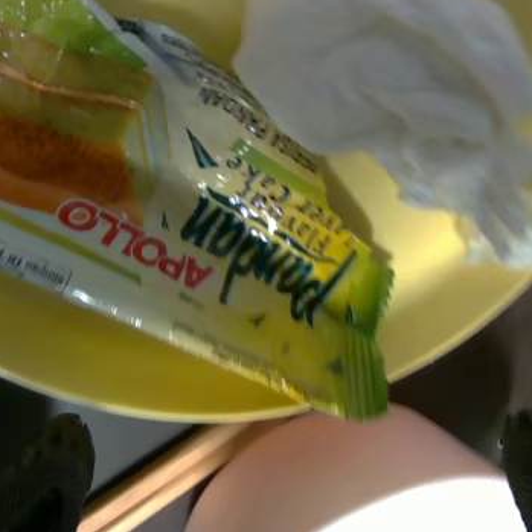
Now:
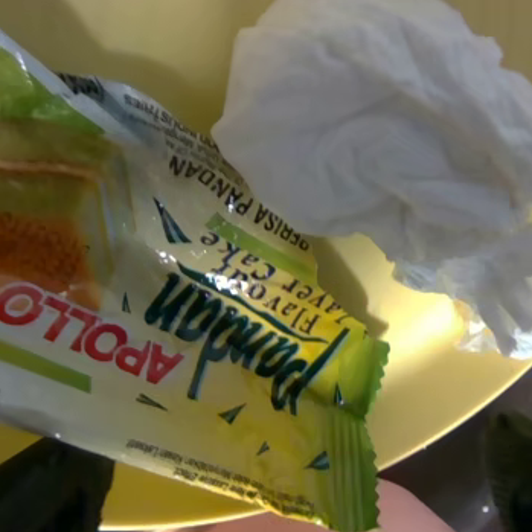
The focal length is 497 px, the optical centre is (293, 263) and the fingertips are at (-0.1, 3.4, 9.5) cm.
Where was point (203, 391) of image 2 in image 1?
[231, 299]
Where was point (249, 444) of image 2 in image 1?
[273, 344]
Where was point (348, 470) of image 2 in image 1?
[360, 375]
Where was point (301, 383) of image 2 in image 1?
[316, 300]
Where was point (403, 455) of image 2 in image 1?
[414, 367]
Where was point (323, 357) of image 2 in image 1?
[335, 277]
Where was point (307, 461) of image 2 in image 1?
[324, 365]
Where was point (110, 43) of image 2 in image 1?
out of view
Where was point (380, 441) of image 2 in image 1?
[393, 357]
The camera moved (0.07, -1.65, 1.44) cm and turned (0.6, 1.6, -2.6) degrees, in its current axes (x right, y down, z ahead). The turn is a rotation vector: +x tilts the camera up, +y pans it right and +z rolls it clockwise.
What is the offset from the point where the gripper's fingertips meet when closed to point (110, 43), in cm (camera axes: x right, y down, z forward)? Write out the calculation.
Match in image 1: out of view, so can't triangulate
Depth by eye ≈ 7.9 cm
Right of the camera = (x - centre x) · depth / focal length = (110 - 293) · 7.9 / 497 = -2.9 cm
Down from the camera = (y - centre y) · depth / focal length = (43 - 263) · 7.9 / 497 = -3.5 cm
From the fingertips = (right, down, depth) - fingertips = (-2.9, -3.5, 7.9) - (-0.1, 3.4, 9.5) = (-2.8, -6.9, -1.6) cm
Between the fingers? no
